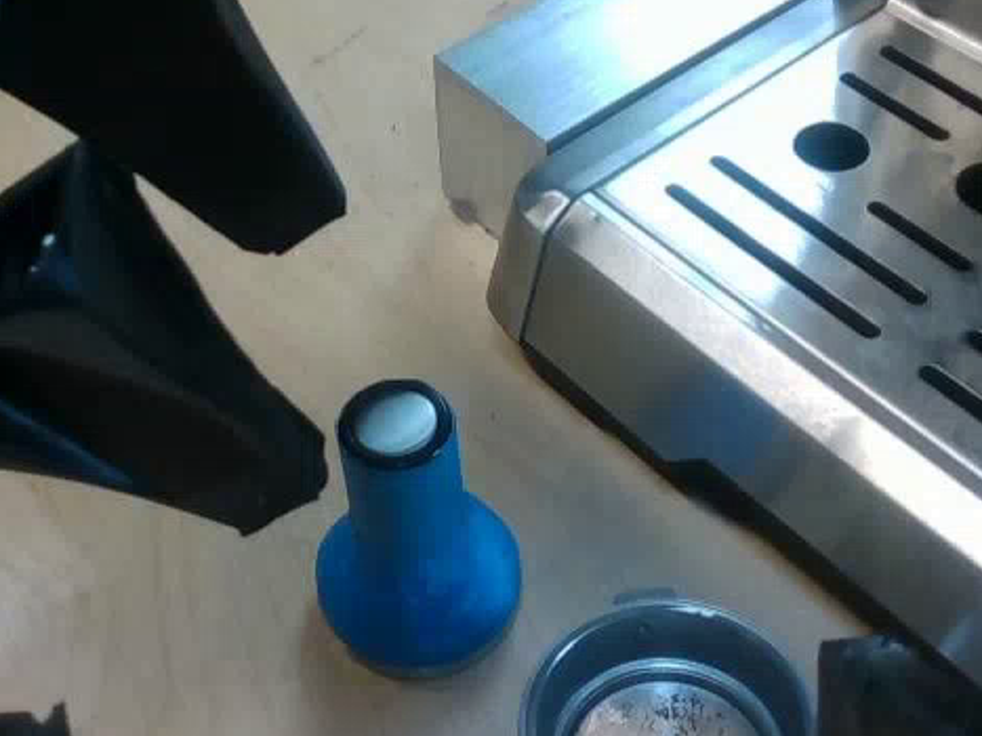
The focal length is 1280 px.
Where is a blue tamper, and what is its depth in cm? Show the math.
Location: (417, 564)
Edge pixels: (333, 527), (505, 527)
Apparent span = 505 - 333 = 172 px
Real span ≈ 4.2 cm
Distance = focal length * real span / apparent span = 1280 * 4.2 / 172 = 31.3 cm
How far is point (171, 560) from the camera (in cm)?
33.6
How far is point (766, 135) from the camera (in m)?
0.330
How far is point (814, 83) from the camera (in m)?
0.341
